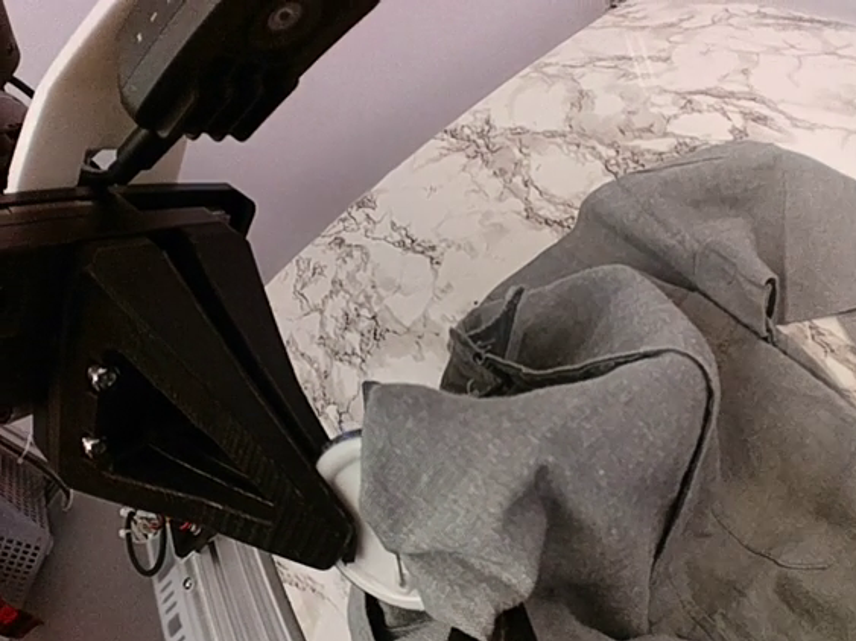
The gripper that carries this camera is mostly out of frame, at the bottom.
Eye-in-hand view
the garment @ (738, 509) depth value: 8.4in
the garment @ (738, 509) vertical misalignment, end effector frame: 2.7in down
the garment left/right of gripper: Right
